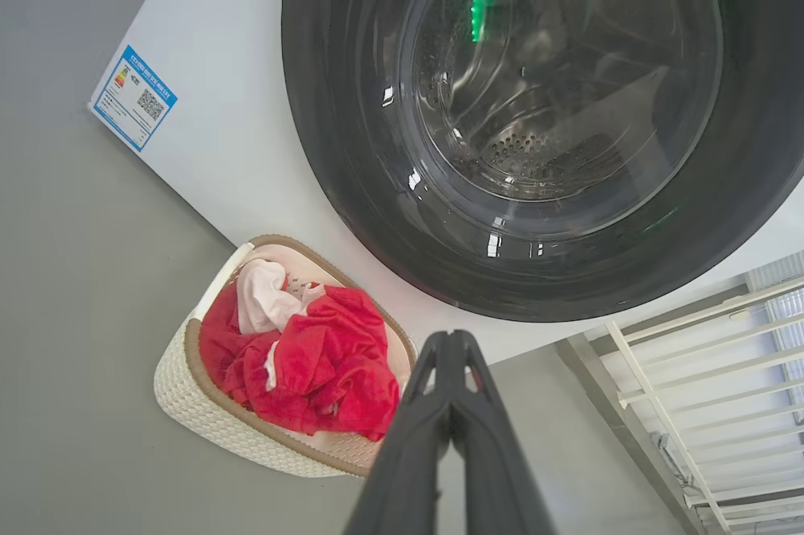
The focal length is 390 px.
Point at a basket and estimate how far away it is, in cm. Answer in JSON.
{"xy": [298, 457], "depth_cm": 42.8}
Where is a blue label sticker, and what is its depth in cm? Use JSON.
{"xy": [134, 102], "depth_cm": 48.6}
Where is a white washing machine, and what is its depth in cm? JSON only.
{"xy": [543, 160], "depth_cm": 46.8}
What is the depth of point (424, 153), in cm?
47.0
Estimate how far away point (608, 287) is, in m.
0.45
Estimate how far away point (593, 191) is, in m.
0.46
